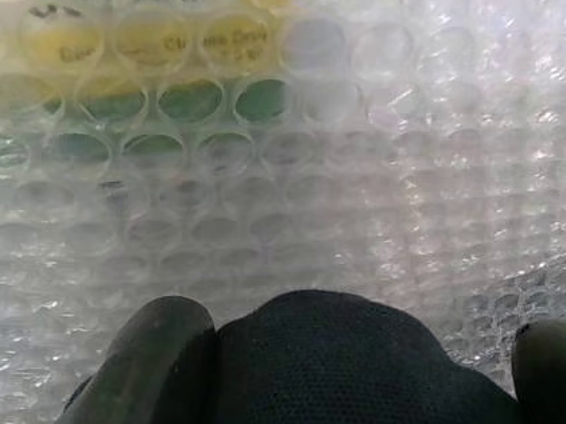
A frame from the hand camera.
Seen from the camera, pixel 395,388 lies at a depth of 3 in.
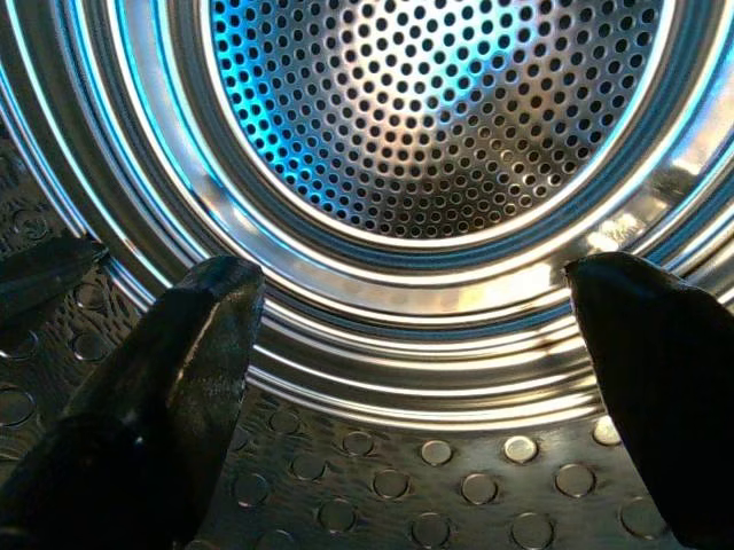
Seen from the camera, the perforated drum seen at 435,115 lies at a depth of 15 in.
